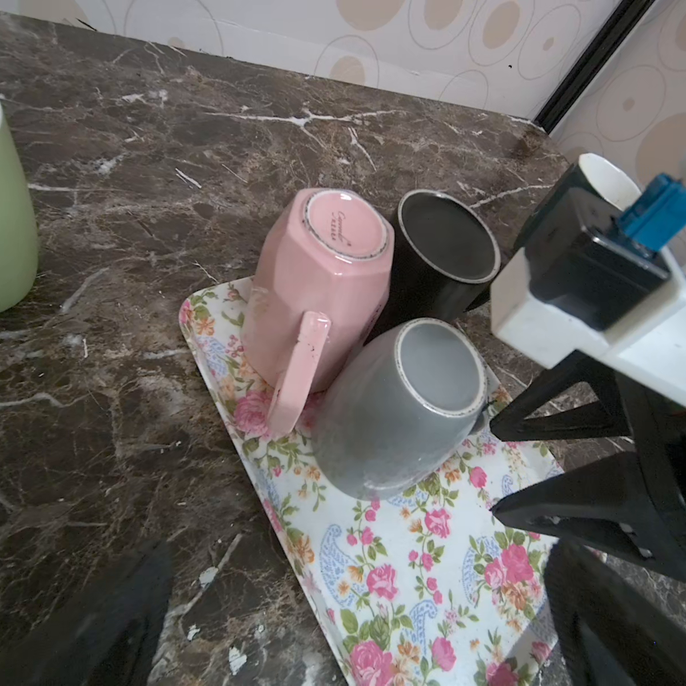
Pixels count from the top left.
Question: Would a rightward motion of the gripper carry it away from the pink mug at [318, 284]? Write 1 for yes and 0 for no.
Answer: 1

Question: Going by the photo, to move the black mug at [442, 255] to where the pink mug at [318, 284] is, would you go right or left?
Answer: left

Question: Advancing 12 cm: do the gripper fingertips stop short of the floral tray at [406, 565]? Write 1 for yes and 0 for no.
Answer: 0

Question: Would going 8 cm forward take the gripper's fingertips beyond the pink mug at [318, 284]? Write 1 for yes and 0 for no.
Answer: 0

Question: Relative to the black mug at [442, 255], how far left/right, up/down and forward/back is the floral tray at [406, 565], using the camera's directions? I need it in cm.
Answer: left 2.4 cm, then down 18.2 cm, then back 0.7 cm

